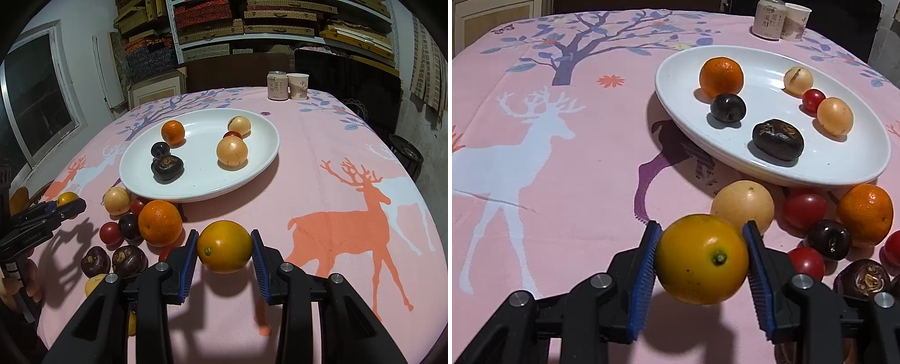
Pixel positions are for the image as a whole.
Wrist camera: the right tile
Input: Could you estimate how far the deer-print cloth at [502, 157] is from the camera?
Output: Close to 20.3 centimeters.
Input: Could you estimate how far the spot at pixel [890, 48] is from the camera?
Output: Close to 120.9 centimeters.
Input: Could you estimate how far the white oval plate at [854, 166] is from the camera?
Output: Close to 22.6 centimeters.
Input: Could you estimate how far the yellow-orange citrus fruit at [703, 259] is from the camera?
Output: Close to 9.3 centimeters.
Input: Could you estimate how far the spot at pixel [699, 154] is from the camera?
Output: Close to 23.4 centimeters.
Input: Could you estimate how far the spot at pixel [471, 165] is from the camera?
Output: Close to 19.0 centimeters.
